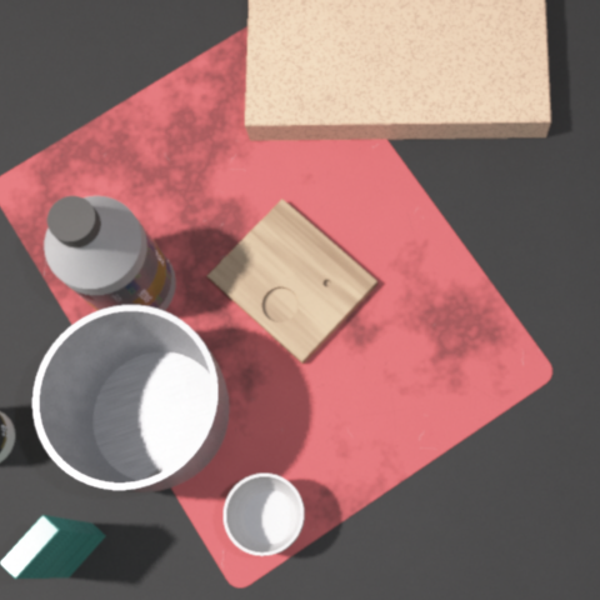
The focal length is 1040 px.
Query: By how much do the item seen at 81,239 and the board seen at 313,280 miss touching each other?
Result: around 2.6 centimeters
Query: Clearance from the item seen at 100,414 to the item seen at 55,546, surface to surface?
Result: around 2.8 centimeters
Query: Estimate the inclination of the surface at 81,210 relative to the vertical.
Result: around 90°
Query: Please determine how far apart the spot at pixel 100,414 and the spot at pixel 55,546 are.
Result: around 12.7 centimeters
